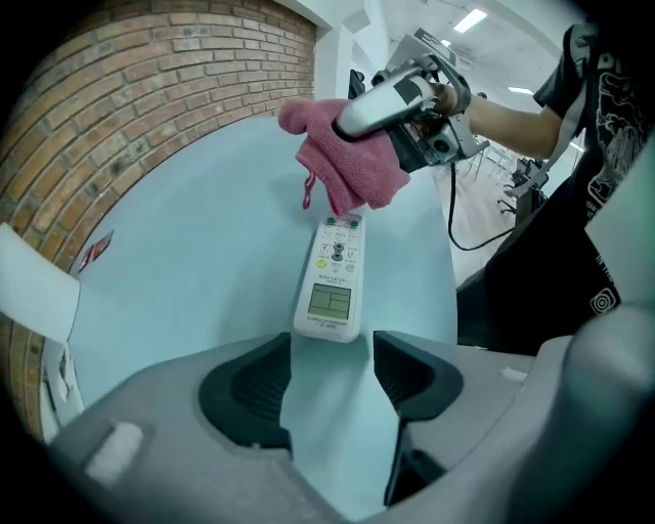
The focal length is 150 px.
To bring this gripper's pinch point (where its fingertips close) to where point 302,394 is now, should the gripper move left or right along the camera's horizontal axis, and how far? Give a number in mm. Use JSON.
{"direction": "left", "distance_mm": 28}

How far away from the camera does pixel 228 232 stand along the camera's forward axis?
0.541ft

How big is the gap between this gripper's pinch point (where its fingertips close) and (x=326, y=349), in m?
0.02

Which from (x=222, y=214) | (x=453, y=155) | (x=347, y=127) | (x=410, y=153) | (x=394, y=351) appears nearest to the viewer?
(x=394, y=351)

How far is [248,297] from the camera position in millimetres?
128

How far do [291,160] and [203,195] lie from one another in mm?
173

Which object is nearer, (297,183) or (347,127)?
(347,127)

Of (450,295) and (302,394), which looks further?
(450,295)

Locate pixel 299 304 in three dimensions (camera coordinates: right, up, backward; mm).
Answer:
(-23, -36, -113)

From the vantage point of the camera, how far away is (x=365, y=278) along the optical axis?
0.14 m

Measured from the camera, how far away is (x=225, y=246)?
6.09 inches

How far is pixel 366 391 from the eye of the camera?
0.313ft

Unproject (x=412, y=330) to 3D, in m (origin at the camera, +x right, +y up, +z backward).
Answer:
(0.074, -0.065, -0.121)

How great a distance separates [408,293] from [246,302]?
0.501ft

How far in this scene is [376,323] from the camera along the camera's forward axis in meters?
0.12

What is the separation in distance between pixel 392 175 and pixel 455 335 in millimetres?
159

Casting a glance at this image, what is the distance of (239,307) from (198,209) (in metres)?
0.18

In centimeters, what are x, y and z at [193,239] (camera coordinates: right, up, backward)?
(-17.0, 2.2, -15.6)

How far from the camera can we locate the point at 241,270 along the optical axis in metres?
0.14

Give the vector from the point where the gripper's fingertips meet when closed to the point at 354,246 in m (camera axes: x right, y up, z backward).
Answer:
(0.015, 0.064, -0.035)

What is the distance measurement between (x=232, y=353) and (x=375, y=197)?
12.8cm

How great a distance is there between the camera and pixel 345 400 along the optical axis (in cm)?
9.1

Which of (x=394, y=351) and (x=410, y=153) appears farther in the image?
(x=410, y=153)

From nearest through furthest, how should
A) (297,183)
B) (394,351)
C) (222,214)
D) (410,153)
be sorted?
(394,351) < (410,153) < (222,214) < (297,183)

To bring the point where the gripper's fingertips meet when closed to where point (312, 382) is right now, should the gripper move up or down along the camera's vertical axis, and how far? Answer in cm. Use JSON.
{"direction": "down", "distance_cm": 4.1}

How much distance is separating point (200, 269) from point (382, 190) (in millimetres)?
191

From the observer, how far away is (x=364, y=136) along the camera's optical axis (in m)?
0.10
